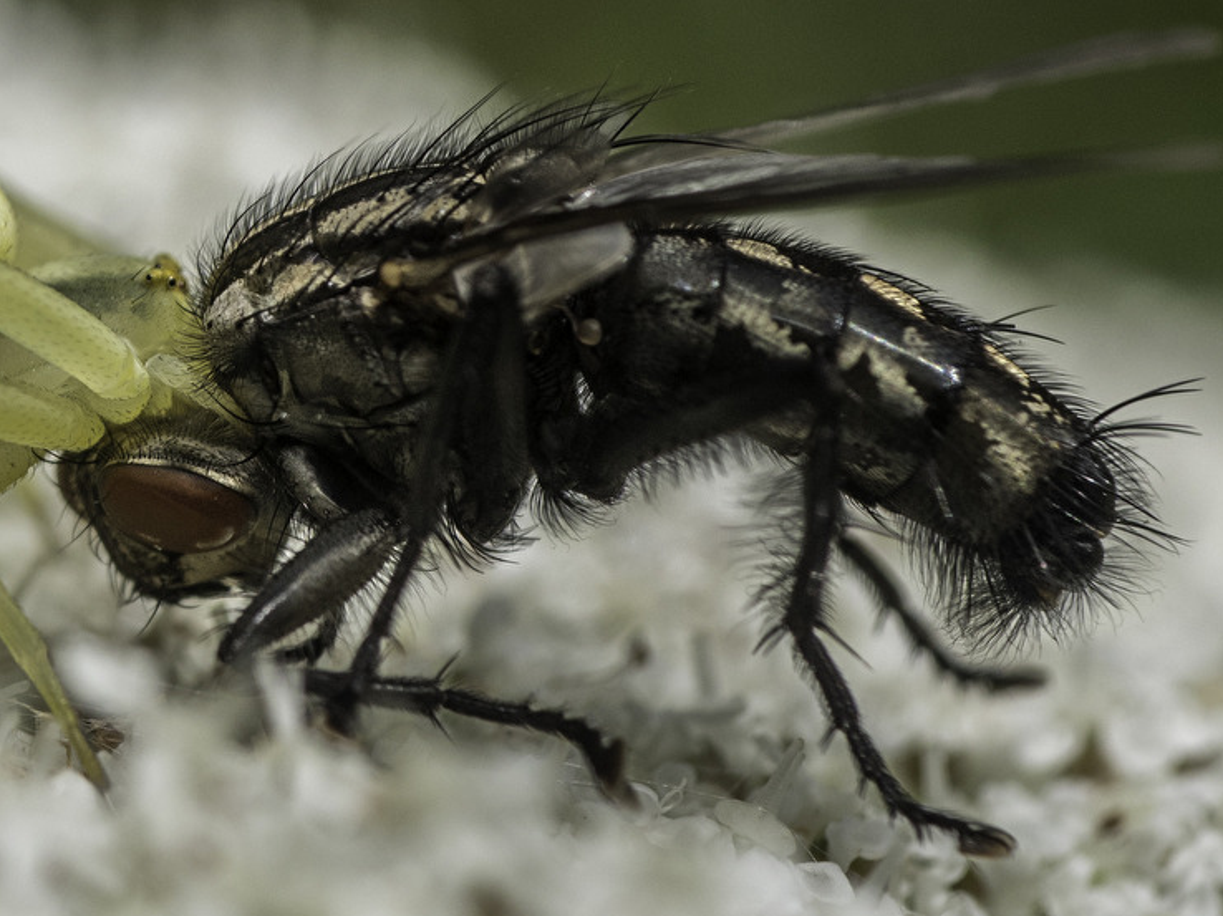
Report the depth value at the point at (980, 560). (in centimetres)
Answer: Close to 3.3 cm.
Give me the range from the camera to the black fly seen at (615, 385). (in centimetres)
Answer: Roughly 3.3 cm.
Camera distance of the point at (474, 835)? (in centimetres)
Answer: Approximately 2.7 cm.
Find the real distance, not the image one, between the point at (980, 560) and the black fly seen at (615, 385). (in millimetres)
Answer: About 5 mm apart.
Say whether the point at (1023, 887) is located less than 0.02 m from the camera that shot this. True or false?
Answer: False
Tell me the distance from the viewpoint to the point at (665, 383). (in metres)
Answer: 0.033 m.
